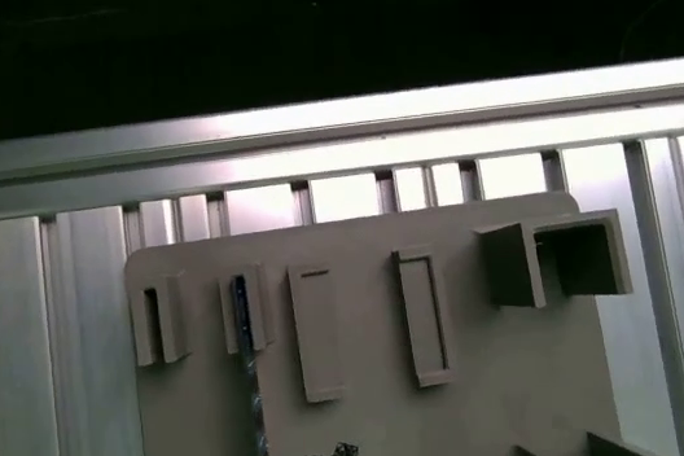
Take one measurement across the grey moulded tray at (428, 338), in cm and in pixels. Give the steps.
Actual size ≈ 20.7 cm
Opposite edges: (146, 432), (608, 371)
Apparent size = √((608 − 146)² + (432 − 371)²) = 466 px
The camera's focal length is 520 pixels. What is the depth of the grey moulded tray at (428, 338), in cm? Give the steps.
Distance = focal length × actual size ÷ apparent size = 520 × 20.7 ÷ 466 = 23.1 cm
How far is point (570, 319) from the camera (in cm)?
22.9
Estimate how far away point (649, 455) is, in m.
0.192
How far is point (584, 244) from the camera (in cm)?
20.8
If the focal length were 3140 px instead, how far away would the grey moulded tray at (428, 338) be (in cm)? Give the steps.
Distance = focal length × actual size ÷ apparent size = 3140 × 20.7 ÷ 466 = 139.5 cm
